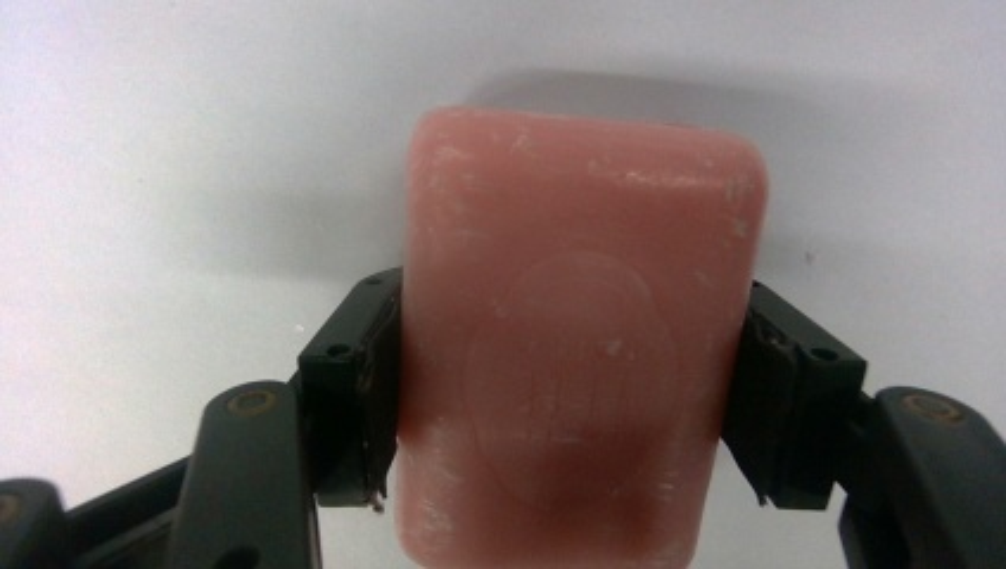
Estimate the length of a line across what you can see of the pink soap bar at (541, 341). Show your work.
True span ≈ 5.0 cm
Edge pixels: (404, 335), (733, 350)
Apparent span = √((733 - 404)² + (350 - 335)²) = 329 px
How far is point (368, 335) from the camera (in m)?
0.072
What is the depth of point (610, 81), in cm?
9.4
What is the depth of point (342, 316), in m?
0.078
